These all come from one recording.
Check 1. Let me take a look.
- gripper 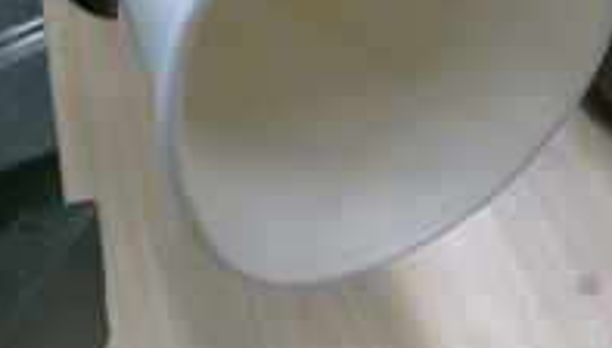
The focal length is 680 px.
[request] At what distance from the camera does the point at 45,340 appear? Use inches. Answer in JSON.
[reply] {"answer_in": 2.8}
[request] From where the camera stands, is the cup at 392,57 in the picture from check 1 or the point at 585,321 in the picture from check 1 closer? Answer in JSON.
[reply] {"answer": "cup at 392,57 in the picture from check 1"}
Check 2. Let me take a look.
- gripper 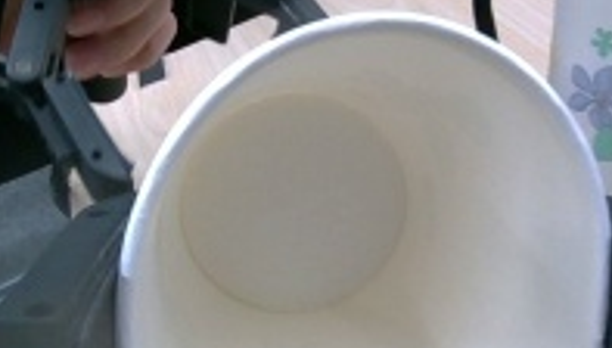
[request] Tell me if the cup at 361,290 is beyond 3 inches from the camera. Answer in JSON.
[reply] {"answer": true}
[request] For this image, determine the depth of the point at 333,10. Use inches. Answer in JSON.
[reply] {"answer_in": 20.0}
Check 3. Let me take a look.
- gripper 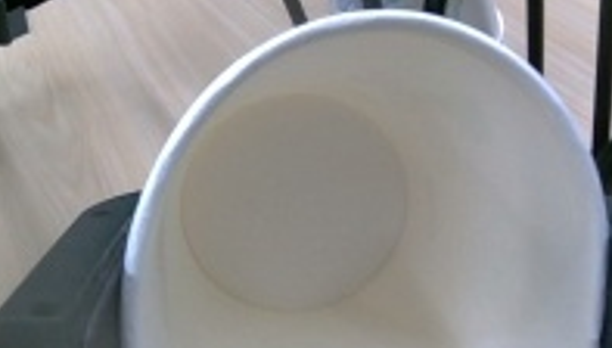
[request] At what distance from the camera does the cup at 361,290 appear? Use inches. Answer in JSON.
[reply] {"answer_in": 5.6}
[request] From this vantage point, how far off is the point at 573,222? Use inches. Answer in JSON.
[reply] {"answer_in": 3.5}
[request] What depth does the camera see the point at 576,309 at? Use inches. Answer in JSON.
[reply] {"answer_in": 3.5}
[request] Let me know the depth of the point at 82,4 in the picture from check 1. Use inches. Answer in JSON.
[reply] {"answer_in": 4.6}
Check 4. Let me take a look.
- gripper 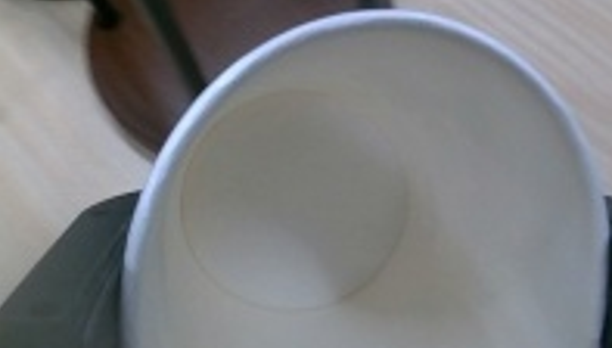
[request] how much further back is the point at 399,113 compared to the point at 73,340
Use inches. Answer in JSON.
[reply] {"answer_in": 1.8}
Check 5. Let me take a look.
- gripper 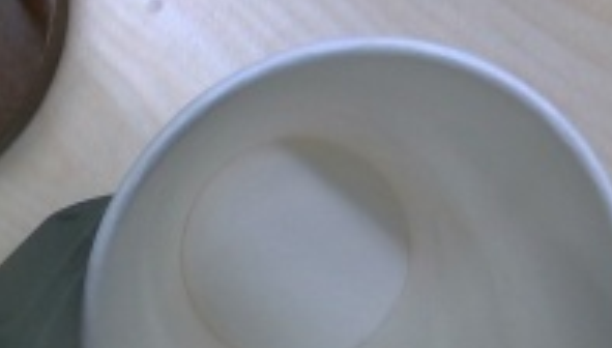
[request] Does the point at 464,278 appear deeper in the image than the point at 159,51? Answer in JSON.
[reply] {"answer": false}
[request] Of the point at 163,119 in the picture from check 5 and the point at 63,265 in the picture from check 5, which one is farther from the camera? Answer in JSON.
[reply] {"answer": "point at 163,119 in the picture from check 5"}
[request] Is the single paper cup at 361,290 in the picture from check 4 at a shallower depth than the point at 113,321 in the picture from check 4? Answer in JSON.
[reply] {"answer": false}
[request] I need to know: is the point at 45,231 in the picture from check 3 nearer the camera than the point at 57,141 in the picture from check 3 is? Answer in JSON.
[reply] {"answer": true}
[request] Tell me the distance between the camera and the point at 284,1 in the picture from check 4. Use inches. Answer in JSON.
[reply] {"answer_in": 9.2}
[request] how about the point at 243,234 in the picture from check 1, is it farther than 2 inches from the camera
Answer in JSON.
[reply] {"answer": true}
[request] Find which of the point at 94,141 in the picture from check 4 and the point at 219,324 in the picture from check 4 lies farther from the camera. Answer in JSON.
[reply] {"answer": "point at 94,141 in the picture from check 4"}
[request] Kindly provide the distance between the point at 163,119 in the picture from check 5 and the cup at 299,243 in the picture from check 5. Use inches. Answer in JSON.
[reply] {"answer_in": 1.7}
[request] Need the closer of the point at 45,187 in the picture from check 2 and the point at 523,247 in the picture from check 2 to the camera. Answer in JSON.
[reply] {"answer": "point at 523,247 in the picture from check 2"}
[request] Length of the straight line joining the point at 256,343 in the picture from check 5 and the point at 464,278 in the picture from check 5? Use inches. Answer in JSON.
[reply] {"answer_in": 2.2}
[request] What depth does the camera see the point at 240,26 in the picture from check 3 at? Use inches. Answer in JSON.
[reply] {"answer_in": 17.2}
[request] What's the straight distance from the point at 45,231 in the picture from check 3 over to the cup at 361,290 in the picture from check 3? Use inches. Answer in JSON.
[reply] {"answer_in": 10.1}
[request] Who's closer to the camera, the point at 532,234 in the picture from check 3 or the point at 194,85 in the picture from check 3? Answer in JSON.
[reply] {"answer": "point at 532,234 in the picture from check 3"}
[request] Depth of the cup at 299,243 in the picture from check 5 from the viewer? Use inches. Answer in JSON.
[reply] {"answer_in": 6.3}
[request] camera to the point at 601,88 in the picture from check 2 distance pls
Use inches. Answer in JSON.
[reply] {"answer_in": 7.9}
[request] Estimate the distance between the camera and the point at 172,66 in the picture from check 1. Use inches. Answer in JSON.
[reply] {"answer_in": 2.6}
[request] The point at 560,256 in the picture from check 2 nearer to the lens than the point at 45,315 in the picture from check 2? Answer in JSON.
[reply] {"answer": false}
